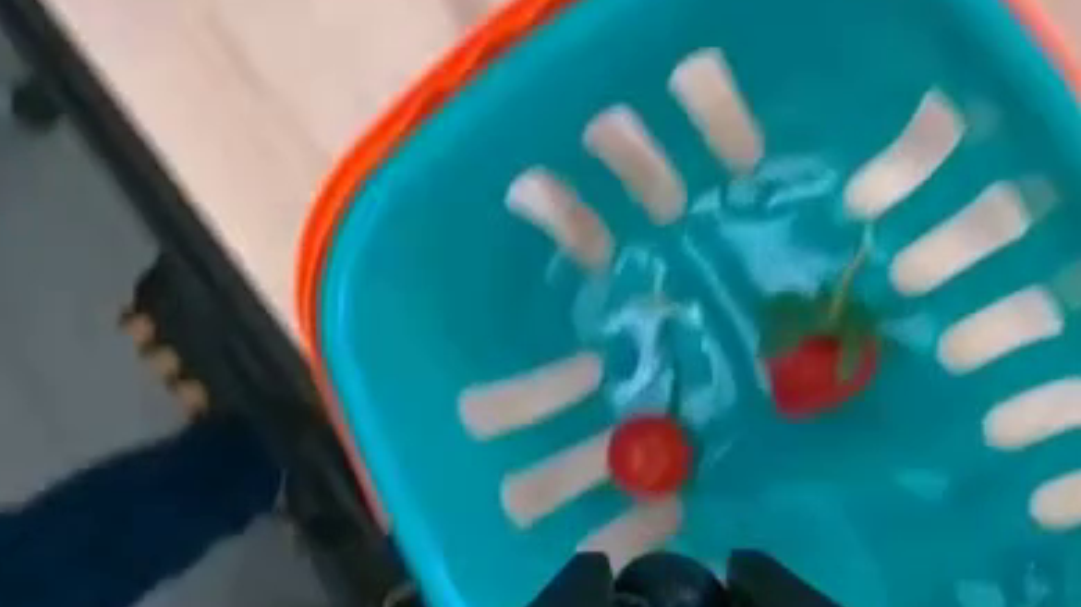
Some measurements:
width (the red cherry @ (647, 444)):
25 mm
the red cherry @ (647, 444) depth (from camera):
269 mm
